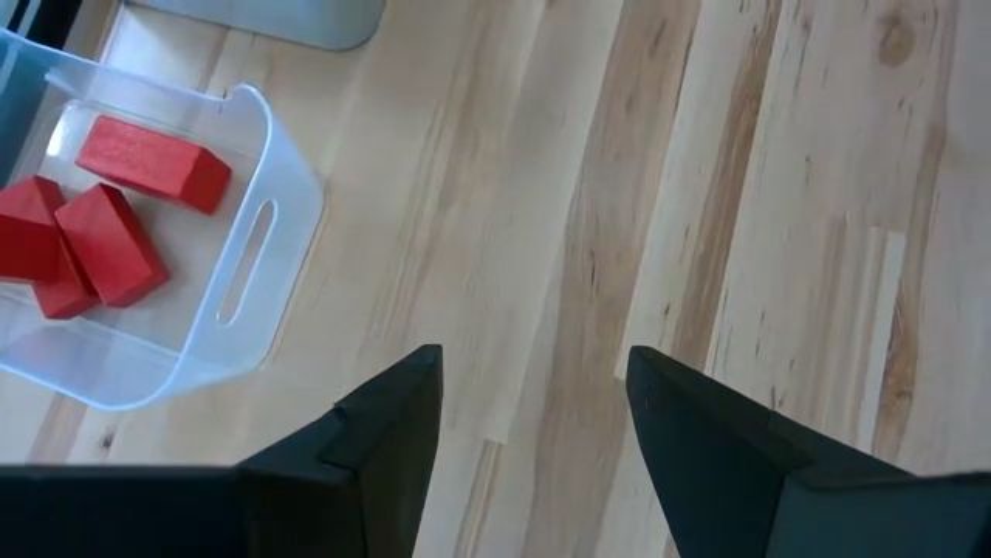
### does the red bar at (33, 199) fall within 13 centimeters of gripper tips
no

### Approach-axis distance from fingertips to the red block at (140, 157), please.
~16.5 centimeters

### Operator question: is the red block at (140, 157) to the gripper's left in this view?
yes

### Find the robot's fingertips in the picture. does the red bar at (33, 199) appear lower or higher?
higher

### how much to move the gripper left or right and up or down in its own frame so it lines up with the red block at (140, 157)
left: 19.5 centimeters, up: 2.9 centimeters

